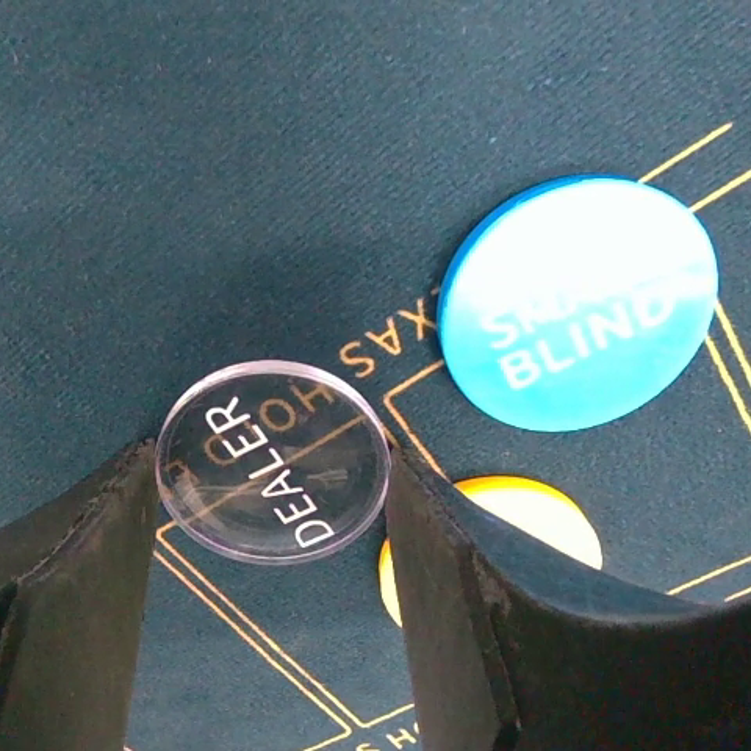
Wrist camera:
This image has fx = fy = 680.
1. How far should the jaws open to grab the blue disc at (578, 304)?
about 2.0 in
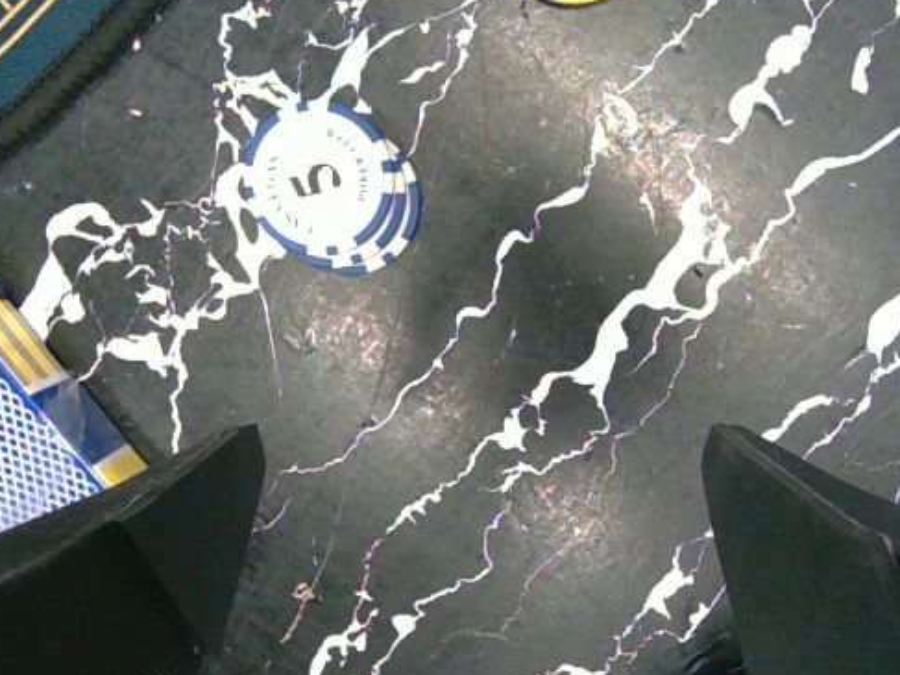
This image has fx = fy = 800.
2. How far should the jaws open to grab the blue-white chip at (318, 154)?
about 1.5 in
